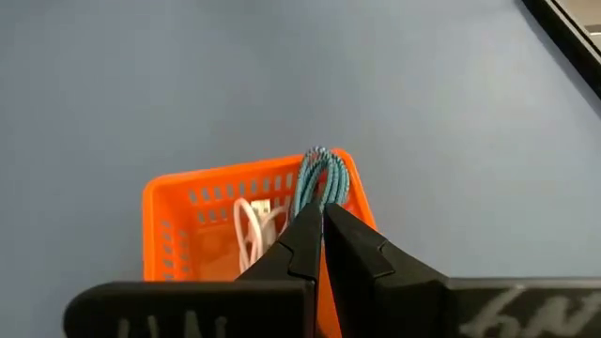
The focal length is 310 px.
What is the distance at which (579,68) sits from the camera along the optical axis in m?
0.302

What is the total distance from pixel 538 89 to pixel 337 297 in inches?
12.44

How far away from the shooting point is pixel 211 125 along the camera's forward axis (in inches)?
9.28

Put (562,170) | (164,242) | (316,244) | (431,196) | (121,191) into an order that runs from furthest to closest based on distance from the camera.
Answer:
(562,170)
(431,196)
(121,191)
(164,242)
(316,244)

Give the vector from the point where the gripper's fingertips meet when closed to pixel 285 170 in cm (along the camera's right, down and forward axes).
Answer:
(-1.8, -1.6, 6.2)

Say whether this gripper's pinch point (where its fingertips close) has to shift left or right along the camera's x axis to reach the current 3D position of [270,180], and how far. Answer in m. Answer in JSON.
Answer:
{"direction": "left", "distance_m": 0.026}

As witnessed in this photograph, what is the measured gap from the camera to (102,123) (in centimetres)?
22.6

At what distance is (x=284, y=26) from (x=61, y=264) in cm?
25.5

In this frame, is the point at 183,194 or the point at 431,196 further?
the point at 431,196

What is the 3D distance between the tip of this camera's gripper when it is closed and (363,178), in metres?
0.127

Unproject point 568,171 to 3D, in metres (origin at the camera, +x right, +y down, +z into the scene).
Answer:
(0.224, 0.004, 0.251)

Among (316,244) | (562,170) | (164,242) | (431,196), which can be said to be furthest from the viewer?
(562,170)

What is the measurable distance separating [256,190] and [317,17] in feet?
0.676

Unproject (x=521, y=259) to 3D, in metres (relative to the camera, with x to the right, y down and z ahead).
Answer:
(0.159, 0.066, 0.215)

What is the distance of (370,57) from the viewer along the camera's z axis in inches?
11.18

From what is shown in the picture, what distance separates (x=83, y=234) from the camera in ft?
0.630

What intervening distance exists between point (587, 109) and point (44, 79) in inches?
18.59

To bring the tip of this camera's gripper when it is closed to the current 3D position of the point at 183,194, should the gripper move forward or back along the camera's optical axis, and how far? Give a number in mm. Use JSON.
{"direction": "forward", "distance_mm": 58}

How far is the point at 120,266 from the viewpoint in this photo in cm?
18.6

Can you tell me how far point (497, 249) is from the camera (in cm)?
21.7

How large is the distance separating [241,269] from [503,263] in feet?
0.594

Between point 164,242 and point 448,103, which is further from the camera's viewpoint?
point 448,103

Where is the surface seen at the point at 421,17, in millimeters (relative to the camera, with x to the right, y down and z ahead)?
(127, -155, 315)

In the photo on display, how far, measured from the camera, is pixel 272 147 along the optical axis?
23.3 cm

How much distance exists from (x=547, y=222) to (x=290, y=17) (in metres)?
0.280

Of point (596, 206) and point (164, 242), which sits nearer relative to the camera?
point (164, 242)

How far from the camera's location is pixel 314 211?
96 millimetres
